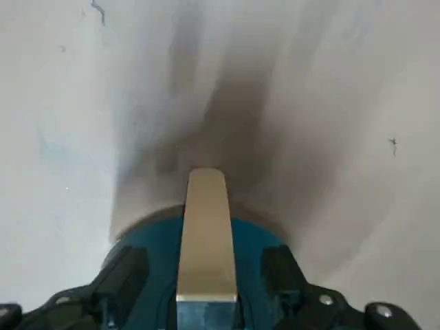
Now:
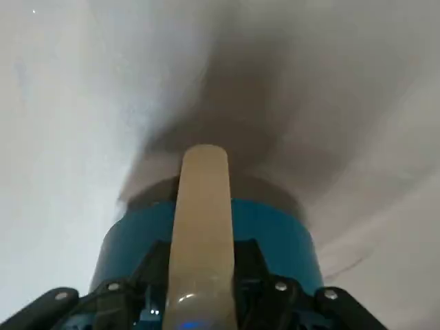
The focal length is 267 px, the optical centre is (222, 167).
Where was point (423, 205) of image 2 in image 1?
[369, 262]
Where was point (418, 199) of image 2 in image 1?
[363, 258]
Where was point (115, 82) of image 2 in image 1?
[119, 217]
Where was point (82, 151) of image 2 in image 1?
[98, 260]
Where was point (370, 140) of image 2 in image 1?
[308, 227]
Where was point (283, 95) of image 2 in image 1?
[235, 210]
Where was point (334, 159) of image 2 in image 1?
[286, 242]
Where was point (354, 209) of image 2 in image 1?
[315, 272]
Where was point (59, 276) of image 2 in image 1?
out of view
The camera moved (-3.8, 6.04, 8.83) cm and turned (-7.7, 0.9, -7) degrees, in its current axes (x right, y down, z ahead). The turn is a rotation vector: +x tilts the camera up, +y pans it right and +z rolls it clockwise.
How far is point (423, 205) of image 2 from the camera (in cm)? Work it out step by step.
In image 1: (369, 262)
Lens distortion: small
With the camera's turn undone = (369, 262) rotated by (7.7, -0.9, 7) degrees = (348, 239)
Disparity in x = 348 − 423 = -75 px
Pixels from centre = 348 − 222 = 126 px
Depth = (focal length × move right − pixels from centre × move ahead) ÷ disparity = (267 × (-3.8) − 126 × 8.83) ÷ (-75) = (-1014.6 − 1112.58) ÷ (-75) = -2127.18 ÷ (-75) = 28.4 cm
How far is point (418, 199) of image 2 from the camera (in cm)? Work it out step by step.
In image 1: (363, 258)
Lens distortion: small
With the camera's turn undone = (363, 258) rotated by (7.7, -0.9, 7) degrees = (343, 234)
Disparity in x = 343 − 418 = -75 px
Pixels from centre = 343 − 222 = 121 px
Depth = (focal length × move right − pixels from centre × move ahead) ÷ disparity = (267 × (-3.8) − 121 × 8.83) ÷ (-75) = (-1014.6 − 1068.43) ÷ (-75) = -2083.03 ÷ (-75) = 27.8 cm
